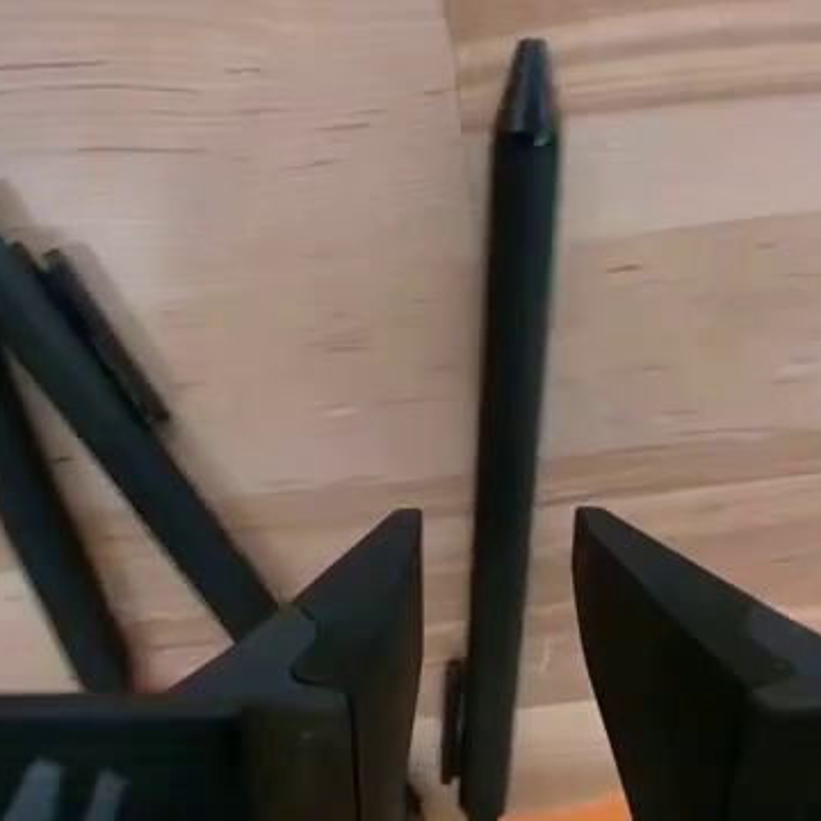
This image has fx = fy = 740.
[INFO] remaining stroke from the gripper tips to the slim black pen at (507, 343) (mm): 14
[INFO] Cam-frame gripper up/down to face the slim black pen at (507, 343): up
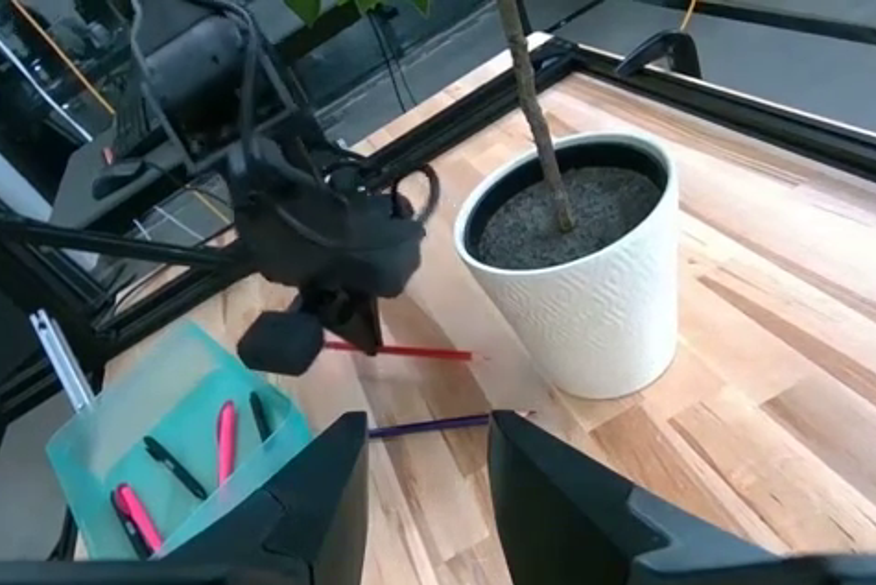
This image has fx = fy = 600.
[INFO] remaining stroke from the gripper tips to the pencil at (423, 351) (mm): 395
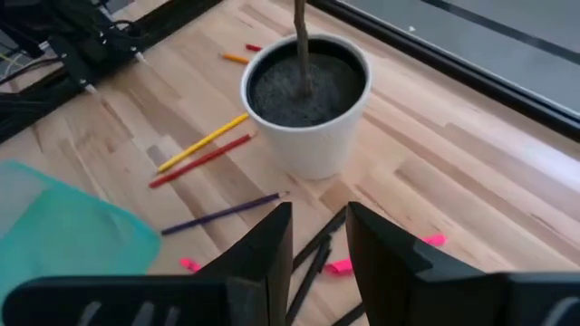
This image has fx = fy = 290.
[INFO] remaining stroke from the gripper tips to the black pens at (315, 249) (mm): 191
